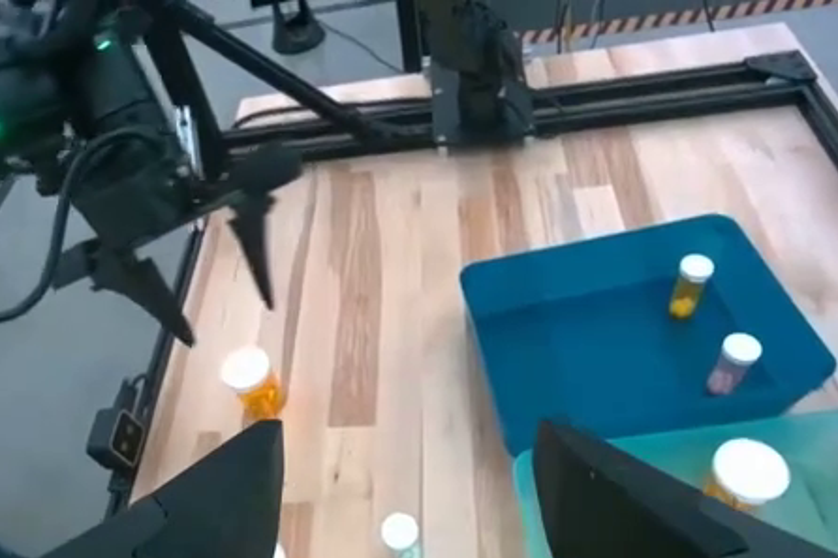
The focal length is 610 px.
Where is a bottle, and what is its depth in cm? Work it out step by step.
Position in the image: (694, 263)
Opposite edges: (679, 319), (700, 256)
Apparent span = √((700 - 679)² + (319 - 256)²) = 66 px
True span ≈ 6.3 cm
Depth = focal length × true span / apparent span = 610 × 6.3 / 66 = 58.2 cm
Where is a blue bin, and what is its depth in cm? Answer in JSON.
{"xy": [598, 365], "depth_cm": 56.7}
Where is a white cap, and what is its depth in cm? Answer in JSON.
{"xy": [748, 463], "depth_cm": 42.0}
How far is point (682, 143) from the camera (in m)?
0.73
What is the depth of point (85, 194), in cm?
35.1
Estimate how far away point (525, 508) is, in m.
0.48
